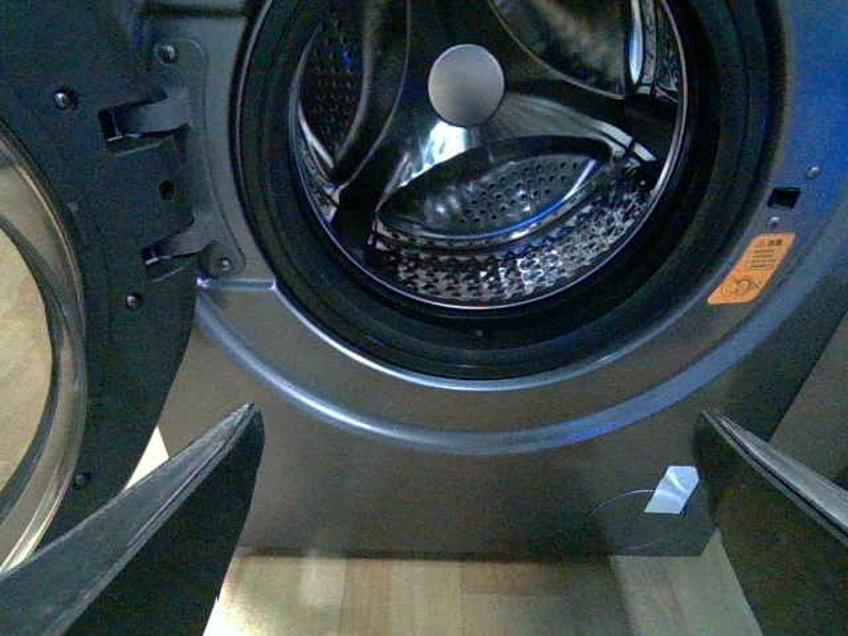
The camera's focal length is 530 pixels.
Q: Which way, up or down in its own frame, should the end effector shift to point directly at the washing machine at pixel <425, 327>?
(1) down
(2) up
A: 1
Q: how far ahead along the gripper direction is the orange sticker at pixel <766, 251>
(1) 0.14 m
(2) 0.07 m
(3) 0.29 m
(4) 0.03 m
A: 3
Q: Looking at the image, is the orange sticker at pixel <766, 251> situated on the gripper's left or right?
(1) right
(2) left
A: 1
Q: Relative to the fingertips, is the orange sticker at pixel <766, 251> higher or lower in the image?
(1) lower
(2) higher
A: 2
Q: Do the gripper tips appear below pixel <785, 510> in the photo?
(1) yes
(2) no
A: 2
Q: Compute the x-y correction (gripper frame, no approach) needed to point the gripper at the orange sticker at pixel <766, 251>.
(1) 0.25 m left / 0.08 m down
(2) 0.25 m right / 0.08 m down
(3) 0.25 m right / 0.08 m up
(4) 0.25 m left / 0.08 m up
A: 2
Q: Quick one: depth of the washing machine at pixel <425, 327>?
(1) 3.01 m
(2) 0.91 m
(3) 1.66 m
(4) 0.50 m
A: 4
